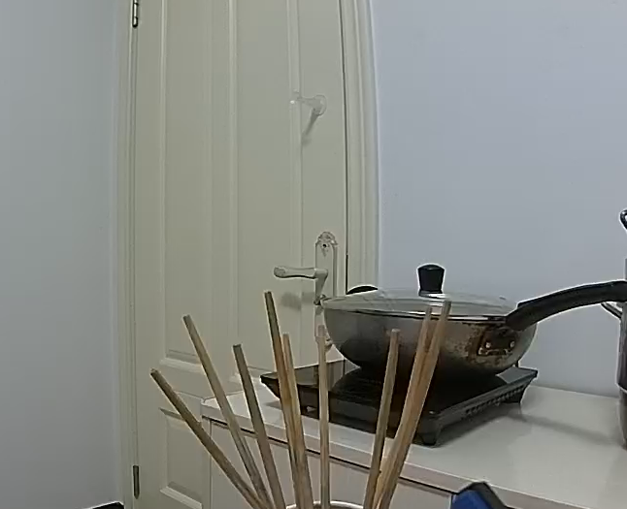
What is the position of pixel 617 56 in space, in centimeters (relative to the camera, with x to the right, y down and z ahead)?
(52.5, -34.0, 89.0)

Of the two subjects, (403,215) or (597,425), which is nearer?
(597,425)

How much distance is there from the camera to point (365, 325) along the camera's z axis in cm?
77.4

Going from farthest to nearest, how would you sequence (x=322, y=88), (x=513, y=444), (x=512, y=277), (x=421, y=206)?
(x=322, y=88)
(x=421, y=206)
(x=512, y=277)
(x=513, y=444)

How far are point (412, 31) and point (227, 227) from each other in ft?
2.220

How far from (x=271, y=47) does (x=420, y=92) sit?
0.447 m

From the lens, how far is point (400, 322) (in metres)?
0.735

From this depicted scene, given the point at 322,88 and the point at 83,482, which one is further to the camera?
the point at 83,482

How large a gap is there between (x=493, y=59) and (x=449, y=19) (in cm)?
13.0

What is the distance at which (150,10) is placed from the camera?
1.751 metres

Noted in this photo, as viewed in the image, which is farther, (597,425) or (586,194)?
(586,194)

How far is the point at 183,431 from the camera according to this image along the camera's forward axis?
163.4cm

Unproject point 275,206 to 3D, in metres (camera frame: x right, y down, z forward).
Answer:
(-0.088, -0.111, 1.405)

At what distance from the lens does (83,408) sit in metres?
1.758

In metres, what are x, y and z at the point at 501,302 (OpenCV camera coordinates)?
(0.305, 0.072, 0.940)

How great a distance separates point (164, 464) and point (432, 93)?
4.245 feet

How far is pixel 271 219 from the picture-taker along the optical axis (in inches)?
55.73

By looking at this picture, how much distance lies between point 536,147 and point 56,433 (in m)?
1.556

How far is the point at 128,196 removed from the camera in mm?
1813

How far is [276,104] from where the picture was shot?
1.405 m

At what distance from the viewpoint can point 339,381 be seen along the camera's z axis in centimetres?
81.8

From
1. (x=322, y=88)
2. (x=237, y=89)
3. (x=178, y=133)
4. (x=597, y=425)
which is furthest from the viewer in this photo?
(x=178, y=133)

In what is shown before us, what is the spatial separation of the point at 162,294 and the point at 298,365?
544 mm
